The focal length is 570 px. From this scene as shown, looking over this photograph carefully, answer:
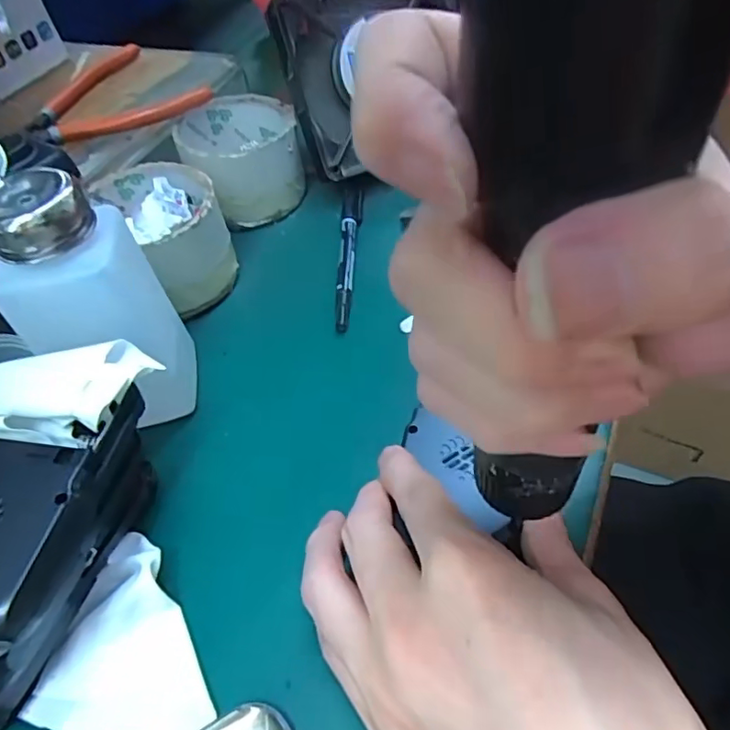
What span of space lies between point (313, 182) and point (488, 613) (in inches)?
13.83

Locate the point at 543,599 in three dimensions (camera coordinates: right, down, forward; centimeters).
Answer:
(5.2, 6.8, 16.5)

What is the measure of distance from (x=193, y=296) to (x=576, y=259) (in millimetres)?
287

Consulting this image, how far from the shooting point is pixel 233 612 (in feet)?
0.792

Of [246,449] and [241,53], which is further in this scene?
[241,53]

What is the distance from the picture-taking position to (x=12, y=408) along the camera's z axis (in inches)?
8.42

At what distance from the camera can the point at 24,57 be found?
1.435ft

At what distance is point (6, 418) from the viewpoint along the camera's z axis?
212mm

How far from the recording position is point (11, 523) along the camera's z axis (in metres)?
0.190

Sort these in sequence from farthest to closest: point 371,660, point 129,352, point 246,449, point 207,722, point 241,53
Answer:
point 241,53 → point 246,449 → point 129,352 → point 207,722 → point 371,660

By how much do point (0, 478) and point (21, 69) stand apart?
377 mm

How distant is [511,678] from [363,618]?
0.051m

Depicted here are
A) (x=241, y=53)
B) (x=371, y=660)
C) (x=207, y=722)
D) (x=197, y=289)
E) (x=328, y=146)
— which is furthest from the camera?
(x=241, y=53)

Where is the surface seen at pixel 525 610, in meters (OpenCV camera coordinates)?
(0.045, 0.069, 0.160)

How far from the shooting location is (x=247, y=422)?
30.2 centimetres

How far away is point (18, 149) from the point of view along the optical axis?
33.1cm

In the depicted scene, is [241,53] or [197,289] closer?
[197,289]

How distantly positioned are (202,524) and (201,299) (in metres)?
0.138

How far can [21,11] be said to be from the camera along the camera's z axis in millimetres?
427

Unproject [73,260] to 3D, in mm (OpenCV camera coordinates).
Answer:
(-116, -42, 231)

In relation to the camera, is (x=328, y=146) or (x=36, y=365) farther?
(x=328, y=146)

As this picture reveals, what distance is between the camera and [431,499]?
199mm

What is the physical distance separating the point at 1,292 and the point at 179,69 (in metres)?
0.282
